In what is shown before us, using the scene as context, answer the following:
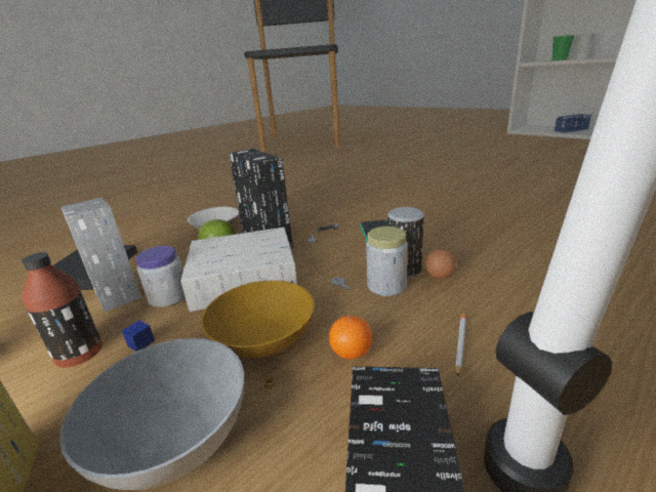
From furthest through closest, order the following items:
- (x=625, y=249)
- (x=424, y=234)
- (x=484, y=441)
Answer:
(x=424, y=234) → (x=484, y=441) → (x=625, y=249)

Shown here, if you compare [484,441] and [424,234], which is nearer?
[484,441]

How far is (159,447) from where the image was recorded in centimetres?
42.1

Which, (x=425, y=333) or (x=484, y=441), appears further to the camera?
(x=425, y=333)

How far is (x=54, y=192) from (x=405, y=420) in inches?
65.48

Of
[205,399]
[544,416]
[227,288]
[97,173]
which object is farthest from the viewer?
[97,173]

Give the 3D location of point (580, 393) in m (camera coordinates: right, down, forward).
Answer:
(0.193, 0.113, 0.286)

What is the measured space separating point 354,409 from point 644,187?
0.982 feet

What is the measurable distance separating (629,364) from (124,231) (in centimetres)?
113.0

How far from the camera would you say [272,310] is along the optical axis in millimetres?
630

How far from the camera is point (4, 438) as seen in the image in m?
0.38

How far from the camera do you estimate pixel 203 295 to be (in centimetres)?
65.8

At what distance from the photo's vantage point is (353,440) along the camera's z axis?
345 mm

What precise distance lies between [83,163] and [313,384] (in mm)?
2060

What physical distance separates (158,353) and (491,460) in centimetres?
39.9

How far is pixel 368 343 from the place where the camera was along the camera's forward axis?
51.1 centimetres

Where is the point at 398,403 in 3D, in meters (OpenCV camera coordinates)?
(0.071, 0.159, 0.378)

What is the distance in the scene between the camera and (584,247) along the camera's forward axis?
0.842 ft

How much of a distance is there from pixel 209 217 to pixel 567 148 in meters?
1.44

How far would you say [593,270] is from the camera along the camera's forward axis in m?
0.26

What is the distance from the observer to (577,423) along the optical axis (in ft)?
1.36

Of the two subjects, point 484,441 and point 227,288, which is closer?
point 484,441

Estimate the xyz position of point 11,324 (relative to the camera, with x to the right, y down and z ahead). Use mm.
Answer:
(-566, 140, 670)
